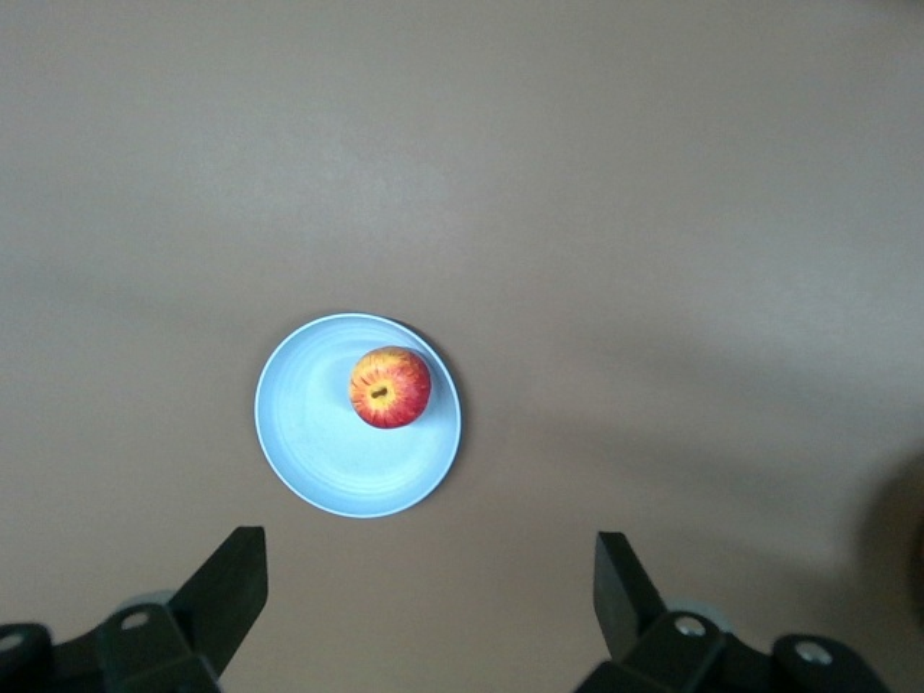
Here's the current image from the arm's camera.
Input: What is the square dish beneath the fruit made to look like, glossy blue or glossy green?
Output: Blue, but the dish is round.
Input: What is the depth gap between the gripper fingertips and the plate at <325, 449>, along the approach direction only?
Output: 391 mm
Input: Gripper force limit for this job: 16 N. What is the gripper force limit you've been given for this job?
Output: The gripper force limit for this job is 16 N.
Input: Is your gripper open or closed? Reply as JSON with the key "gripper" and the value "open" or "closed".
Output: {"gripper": "open"}
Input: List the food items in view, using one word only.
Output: Apple
